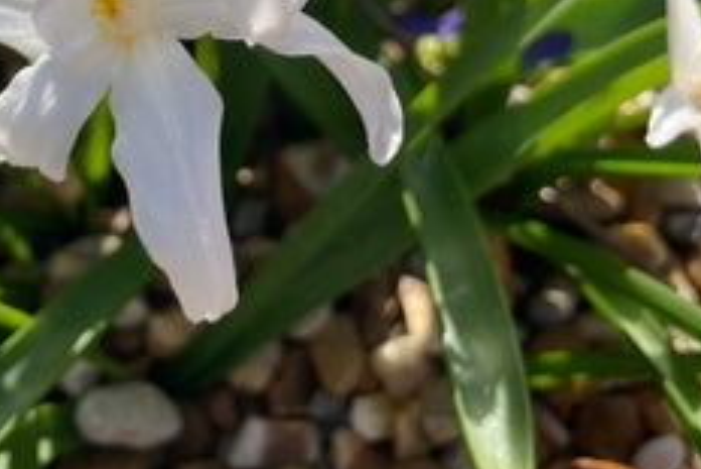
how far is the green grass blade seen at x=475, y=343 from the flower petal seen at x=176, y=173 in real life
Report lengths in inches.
About 1.8 inches, straight-line.
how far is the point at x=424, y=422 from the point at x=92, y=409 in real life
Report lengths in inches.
About 1.4 inches, straight-line.
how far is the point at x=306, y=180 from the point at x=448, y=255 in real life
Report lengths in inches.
About 1.6 inches, straight-line.
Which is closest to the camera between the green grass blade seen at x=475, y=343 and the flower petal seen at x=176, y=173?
The flower petal is the nearer one.
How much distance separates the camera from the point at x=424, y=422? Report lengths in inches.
9.9 inches or so.
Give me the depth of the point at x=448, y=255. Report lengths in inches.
It's 9.0 inches away.
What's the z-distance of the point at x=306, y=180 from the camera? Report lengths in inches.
It's about 10.4 inches away.
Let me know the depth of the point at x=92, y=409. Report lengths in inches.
About 9.7 inches from the camera.
